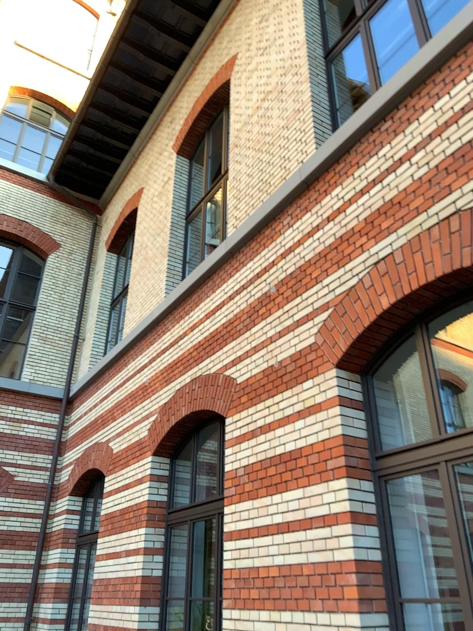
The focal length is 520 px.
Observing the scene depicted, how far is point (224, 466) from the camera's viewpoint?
4777 millimetres

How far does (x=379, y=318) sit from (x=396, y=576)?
169 centimetres

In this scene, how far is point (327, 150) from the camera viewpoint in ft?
15.0

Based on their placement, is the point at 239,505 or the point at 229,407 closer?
the point at 239,505

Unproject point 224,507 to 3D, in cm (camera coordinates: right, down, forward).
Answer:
(-10, 175, 460)

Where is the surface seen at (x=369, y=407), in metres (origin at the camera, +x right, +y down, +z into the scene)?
(0.96, 0.70, 3.74)

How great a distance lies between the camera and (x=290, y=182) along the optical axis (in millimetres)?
4891

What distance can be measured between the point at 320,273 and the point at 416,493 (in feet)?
5.99

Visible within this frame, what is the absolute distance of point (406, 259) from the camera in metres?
3.58

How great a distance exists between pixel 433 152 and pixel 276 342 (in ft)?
6.58

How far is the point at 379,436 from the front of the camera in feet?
12.5

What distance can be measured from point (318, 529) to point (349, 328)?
4.69ft

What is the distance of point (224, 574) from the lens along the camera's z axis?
14.4ft

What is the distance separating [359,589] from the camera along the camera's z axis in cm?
320

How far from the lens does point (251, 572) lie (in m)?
4.07

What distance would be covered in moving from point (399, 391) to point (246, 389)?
4.64 ft

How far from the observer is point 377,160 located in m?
4.09

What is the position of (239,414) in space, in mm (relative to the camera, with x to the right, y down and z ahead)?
(32, 971, 4824)

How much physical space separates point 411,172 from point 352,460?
2082 millimetres
